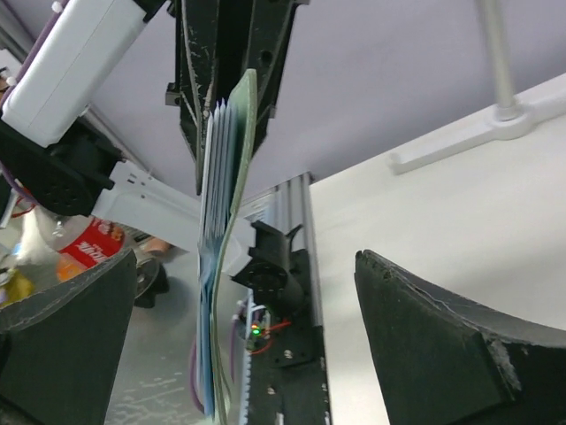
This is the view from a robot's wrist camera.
1. What is the distance between the camera and the spot at pixel column 1, row 320?
2.9 inches.
2. depth check: the spot at pixel column 236, row 40 beyond the spot at pixel column 565, row 324?
No.
3. how far is the spot at pixel column 239, row 122 from the spot at pixel column 236, row 40 in real life
4.2 inches.
